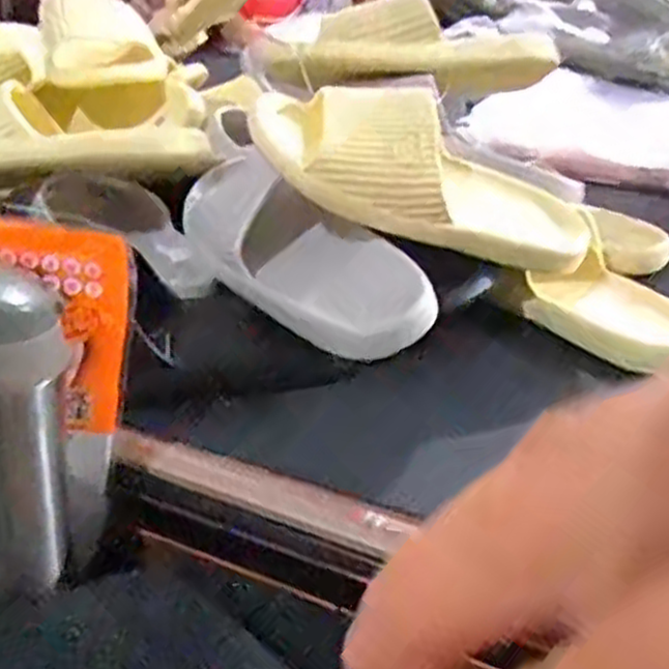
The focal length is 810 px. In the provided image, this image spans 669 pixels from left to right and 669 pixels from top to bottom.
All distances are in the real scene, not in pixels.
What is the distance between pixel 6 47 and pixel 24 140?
0.21 m

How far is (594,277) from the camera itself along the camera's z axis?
0.62m

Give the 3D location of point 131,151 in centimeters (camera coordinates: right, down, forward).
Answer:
(-15.1, -13.5, 60.8)

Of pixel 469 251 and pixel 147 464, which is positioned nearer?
pixel 147 464

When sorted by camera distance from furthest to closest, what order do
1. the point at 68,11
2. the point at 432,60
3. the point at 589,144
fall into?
the point at 589,144 > the point at 68,11 > the point at 432,60

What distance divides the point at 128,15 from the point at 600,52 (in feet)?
2.71

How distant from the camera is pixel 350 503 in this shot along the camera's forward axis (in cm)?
42.3

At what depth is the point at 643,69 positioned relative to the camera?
1248mm

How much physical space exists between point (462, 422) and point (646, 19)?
3.397ft

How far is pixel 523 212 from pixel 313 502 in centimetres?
28.5

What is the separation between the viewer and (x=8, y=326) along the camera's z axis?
371 mm

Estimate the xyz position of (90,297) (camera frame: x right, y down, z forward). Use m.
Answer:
(-0.127, -0.019, 0.427)

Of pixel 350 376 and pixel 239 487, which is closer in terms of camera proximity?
pixel 239 487

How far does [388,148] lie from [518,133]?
3.142 ft

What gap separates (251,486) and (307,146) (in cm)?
22.7

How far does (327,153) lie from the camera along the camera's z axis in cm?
51.5

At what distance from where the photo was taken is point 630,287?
0.60 metres

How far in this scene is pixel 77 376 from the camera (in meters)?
0.44

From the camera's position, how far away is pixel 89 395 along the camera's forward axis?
449 mm

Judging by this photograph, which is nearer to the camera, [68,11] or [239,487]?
[239,487]

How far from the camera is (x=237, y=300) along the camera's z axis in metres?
0.56

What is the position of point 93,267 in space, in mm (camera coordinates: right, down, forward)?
(-123, -34, 419)

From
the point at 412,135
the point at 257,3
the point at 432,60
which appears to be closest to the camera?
the point at 412,135
